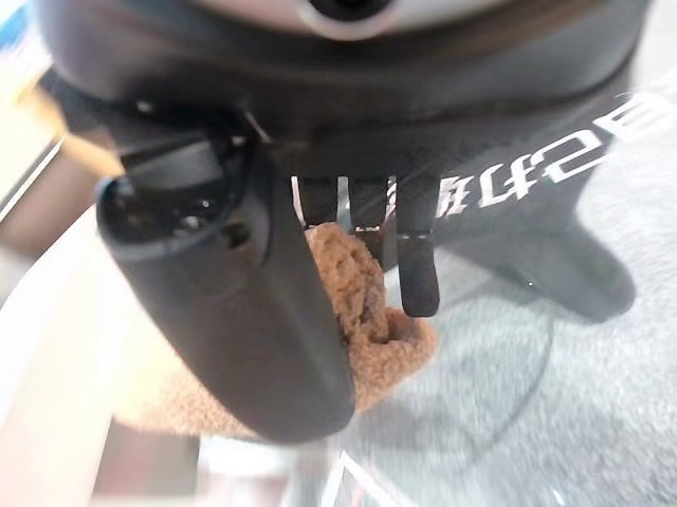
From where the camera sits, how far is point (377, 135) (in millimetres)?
56

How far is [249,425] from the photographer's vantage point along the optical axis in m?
0.079

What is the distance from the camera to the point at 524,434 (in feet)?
1.258

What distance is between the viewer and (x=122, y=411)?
13.0cm

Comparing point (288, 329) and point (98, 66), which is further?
point (288, 329)

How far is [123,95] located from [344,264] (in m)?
0.067

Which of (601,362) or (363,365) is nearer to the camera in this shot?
(363,365)

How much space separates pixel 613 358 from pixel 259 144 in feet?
1.591

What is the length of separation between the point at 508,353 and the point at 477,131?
1.520ft

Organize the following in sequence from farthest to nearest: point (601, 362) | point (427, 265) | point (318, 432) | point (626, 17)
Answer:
1. point (601, 362)
2. point (427, 265)
3. point (318, 432)
4. point (626, 17)

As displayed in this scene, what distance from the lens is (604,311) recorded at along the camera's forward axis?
0.403 meters

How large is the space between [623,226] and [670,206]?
2.15 inches

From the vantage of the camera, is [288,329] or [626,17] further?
[288,329]

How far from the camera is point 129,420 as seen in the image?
0.133 meters

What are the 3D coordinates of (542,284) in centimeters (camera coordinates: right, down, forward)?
(29.8, 2.8, 46.1)

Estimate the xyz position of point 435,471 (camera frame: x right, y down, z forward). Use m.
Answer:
(0.128, 0.271, 0.416)

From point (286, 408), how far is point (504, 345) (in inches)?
17.91

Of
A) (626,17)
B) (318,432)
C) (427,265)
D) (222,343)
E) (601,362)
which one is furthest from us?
(601,362)

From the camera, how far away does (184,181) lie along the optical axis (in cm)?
4.9

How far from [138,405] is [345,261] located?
0.102 m

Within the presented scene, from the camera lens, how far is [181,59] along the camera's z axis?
0.138ft

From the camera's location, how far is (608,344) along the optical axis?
38.3 cm

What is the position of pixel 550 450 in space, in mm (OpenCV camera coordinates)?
(245, 213, 362)
